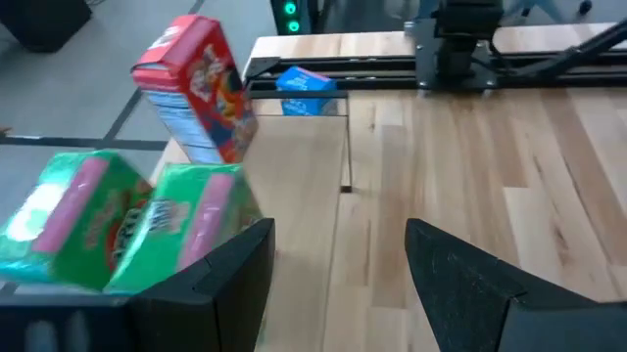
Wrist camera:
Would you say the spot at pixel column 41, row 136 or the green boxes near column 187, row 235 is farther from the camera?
spot at pixel column 41, row 136
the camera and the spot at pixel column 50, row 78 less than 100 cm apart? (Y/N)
N.
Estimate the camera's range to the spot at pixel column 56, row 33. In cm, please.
257.2
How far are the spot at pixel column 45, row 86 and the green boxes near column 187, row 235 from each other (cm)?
301.0
